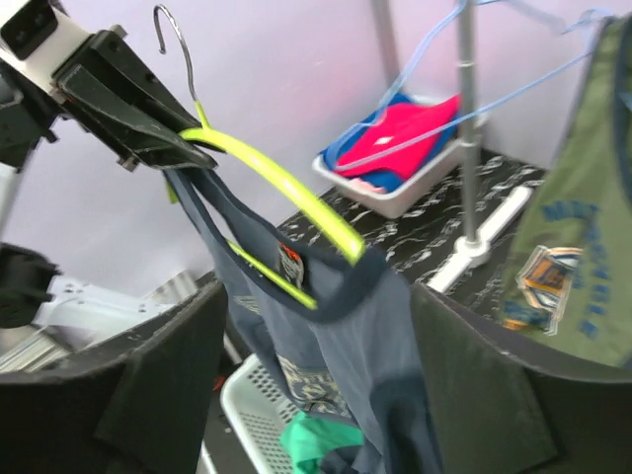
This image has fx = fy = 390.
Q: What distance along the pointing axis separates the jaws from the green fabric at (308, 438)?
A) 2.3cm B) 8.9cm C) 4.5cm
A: C
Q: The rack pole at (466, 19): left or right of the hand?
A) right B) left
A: A
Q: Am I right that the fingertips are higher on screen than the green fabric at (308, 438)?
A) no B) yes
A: B
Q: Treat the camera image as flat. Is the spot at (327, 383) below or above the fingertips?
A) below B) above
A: A
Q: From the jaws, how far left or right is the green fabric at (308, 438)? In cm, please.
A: Left: 1.3cm
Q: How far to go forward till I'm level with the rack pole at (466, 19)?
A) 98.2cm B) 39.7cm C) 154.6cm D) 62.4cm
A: B
